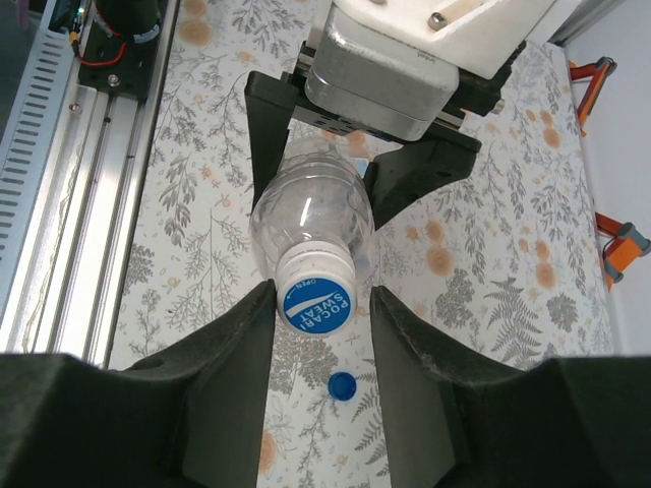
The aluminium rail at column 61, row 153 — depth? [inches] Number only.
16.2

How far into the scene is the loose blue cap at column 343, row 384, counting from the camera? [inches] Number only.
17.5

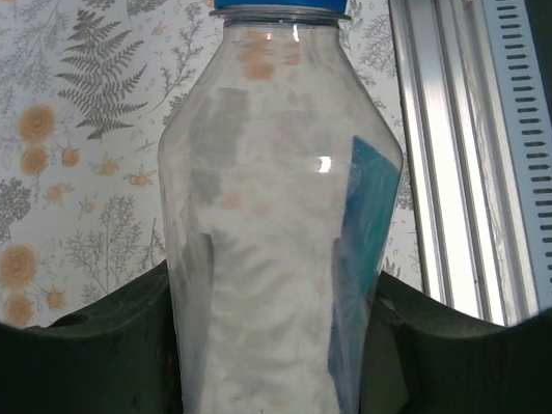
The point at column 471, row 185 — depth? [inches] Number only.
14.6

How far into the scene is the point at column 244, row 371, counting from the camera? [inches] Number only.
3.5

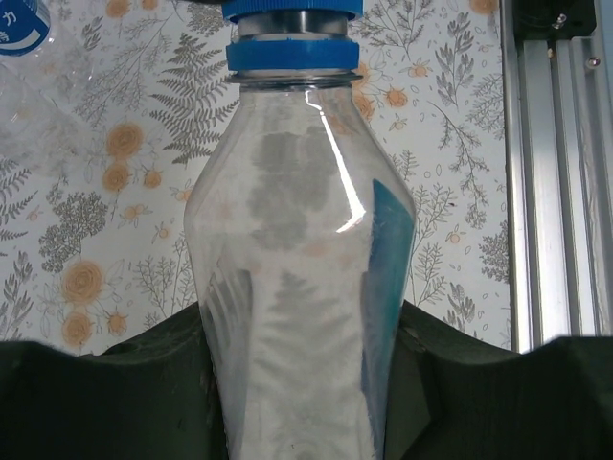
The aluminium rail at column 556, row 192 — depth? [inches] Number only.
12.8

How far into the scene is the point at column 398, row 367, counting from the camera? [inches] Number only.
3.2

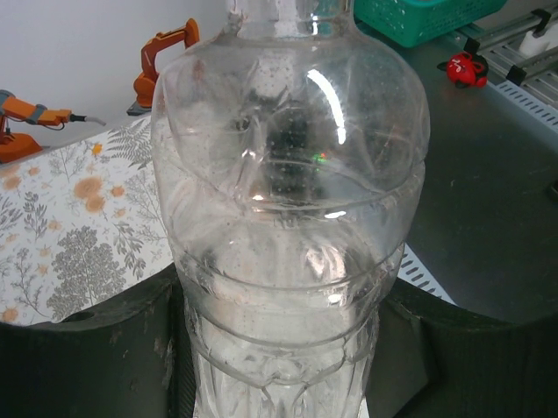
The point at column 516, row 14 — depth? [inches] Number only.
30.3

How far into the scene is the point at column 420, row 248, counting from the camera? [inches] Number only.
18.2

